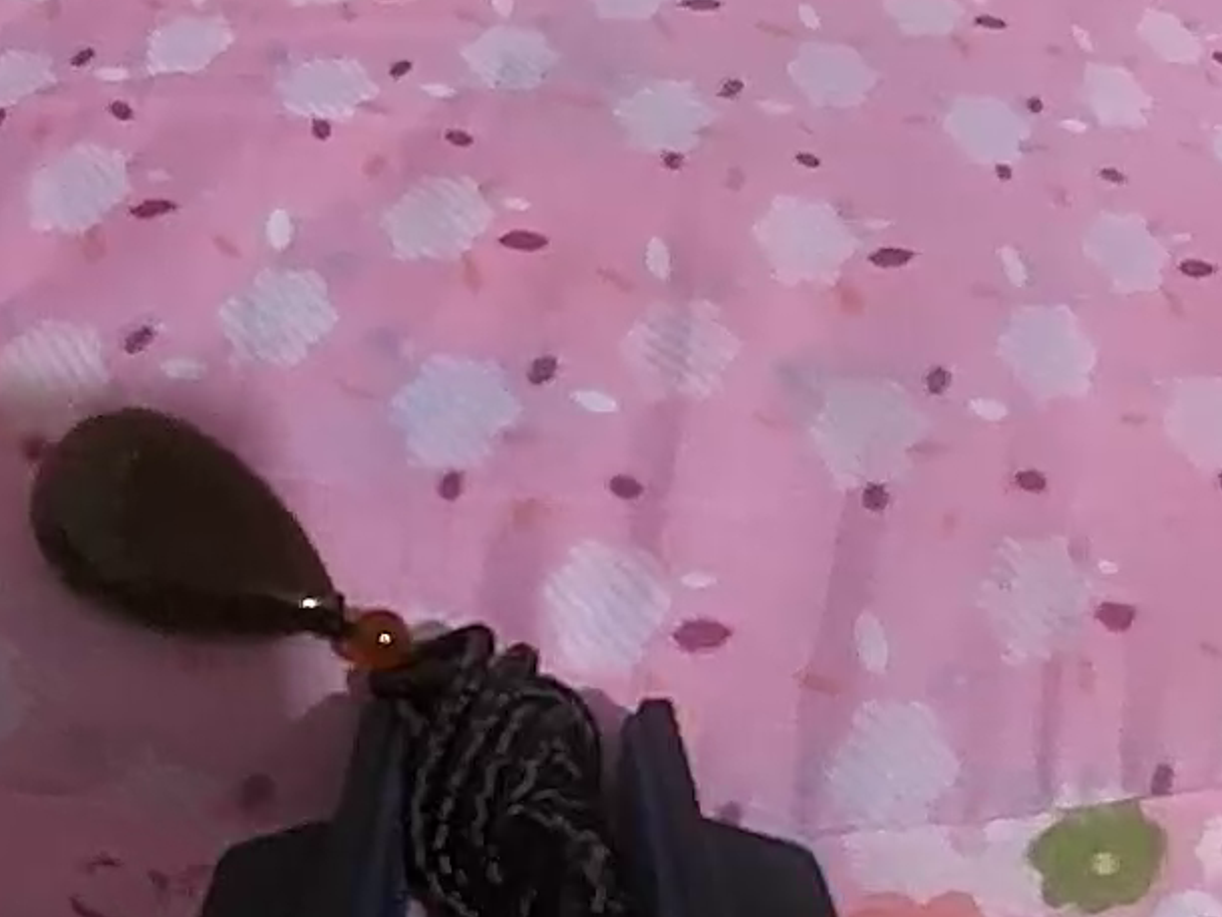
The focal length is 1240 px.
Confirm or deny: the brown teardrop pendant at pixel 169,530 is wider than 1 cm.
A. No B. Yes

B

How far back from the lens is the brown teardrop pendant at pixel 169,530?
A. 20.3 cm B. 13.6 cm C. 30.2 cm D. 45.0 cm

B

